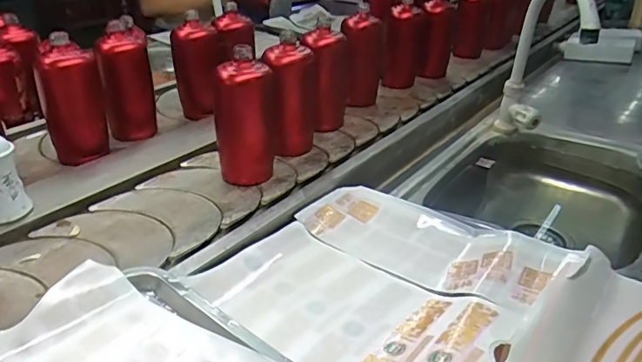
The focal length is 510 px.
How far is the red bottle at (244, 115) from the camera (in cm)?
74.2
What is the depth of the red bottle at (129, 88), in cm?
88.7
